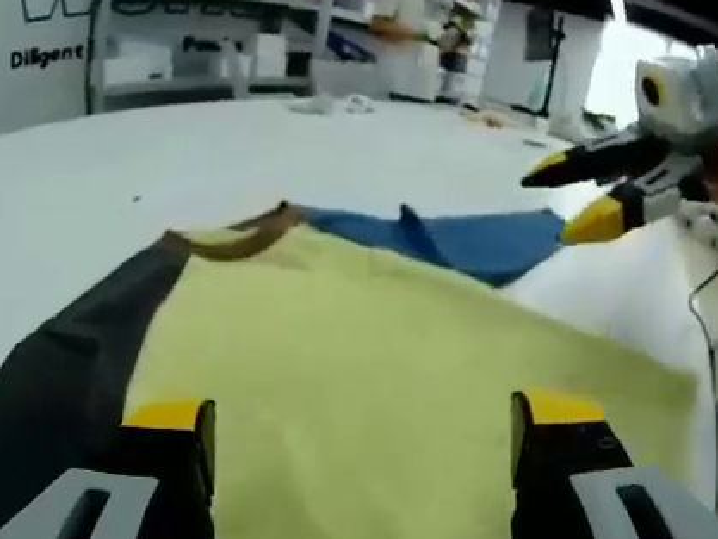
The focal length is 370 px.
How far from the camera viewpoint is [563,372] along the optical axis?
230 mm

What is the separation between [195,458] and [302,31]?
3.313 metres

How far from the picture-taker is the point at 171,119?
27.03 inches

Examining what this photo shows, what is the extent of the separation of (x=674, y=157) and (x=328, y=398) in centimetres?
29.1

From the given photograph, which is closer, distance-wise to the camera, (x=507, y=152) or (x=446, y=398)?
(x=446, y=398)

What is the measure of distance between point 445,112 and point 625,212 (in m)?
1.402

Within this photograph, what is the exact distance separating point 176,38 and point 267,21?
79.7 centimetres

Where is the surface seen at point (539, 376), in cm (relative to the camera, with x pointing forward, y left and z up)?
(22.6, -12.4, -7.7)

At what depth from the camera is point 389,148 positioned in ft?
2.276

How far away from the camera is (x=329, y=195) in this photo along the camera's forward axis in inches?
17.20

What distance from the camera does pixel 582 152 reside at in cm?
25.8

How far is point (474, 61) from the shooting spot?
4093 mm

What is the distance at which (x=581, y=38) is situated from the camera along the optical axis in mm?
3868

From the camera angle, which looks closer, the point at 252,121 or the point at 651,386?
the point at 651,386

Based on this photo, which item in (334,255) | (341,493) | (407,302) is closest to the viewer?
(341,493)

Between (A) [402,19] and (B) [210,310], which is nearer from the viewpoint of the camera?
(B) [210,310]

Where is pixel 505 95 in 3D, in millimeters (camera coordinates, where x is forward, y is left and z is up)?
(4737, -2206, 2563)

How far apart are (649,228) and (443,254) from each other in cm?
58.7

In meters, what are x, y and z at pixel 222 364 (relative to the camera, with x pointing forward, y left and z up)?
(0.197, 0.078, -0.056)

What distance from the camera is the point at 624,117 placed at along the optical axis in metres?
3.868

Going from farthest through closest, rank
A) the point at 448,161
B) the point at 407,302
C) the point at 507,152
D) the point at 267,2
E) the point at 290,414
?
the point at 267,2 → the point at 507,152 → the point at 448,161 → the point at 407,302 → the point at 290,414

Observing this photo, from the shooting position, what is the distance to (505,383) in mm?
218

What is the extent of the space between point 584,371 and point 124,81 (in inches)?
84.88
